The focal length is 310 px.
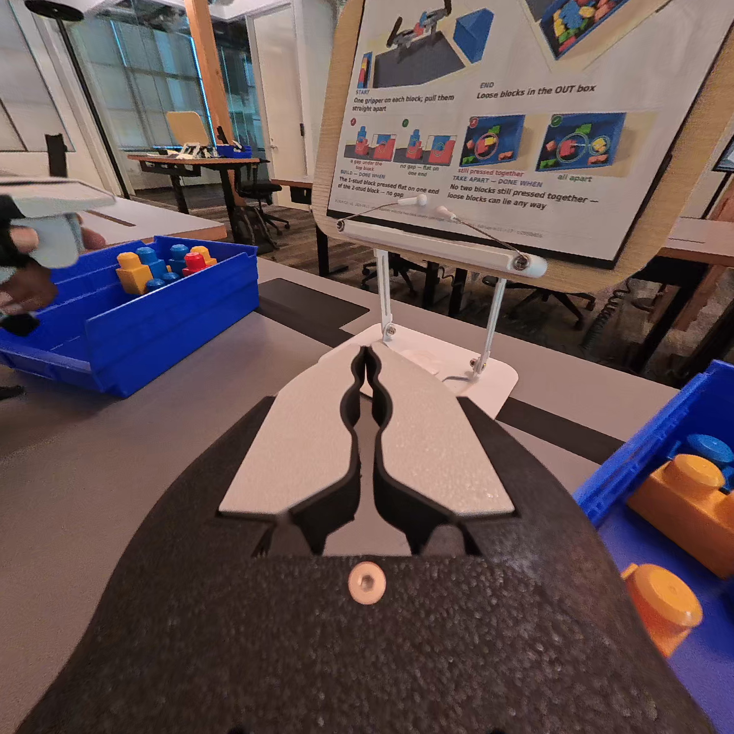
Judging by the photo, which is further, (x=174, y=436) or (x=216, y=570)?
(x=174, y=436)

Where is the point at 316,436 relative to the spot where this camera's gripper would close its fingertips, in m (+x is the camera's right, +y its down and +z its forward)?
(-0.013, 0.027, -0.062)

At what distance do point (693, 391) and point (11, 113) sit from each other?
7668 mm

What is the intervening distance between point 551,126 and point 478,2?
120mm

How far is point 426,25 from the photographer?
265 mm

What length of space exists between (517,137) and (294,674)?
0.32m

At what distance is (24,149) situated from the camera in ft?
15.13

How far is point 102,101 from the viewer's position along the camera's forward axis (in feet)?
15.55

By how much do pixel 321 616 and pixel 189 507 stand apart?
37 mm

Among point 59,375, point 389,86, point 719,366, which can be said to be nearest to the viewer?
point 719,366

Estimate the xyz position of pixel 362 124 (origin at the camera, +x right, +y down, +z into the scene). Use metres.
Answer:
(-0.005, -0.248, 0.315)

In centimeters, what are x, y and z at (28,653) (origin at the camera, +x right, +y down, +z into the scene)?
(-19.3, 16.4, 17.6)

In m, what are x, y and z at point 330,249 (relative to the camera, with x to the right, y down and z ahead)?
(-0.409, -1.308, 3.415)

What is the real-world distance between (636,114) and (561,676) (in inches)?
11.60

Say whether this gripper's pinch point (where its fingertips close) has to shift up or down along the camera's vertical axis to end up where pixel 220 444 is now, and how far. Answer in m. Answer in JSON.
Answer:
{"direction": "down", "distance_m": 0.028}

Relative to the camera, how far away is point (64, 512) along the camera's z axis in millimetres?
243

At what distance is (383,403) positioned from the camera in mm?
97

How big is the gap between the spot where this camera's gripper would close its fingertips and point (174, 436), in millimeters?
264

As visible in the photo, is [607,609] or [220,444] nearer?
[607,609]

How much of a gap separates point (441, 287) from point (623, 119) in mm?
2396

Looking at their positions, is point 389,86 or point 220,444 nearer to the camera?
point 220,444

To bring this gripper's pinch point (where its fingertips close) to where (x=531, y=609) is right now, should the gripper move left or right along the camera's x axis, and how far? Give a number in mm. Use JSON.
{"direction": "right", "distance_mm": 25}

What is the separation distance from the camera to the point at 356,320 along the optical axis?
0.52 m

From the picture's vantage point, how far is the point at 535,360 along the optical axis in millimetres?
429

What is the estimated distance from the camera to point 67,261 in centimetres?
24.7

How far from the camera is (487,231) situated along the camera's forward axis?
25.9 cm

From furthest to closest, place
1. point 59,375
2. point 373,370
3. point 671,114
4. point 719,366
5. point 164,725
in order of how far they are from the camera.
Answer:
point 59,375
point 719,366
point 671,114
point 373,370
point 164,725
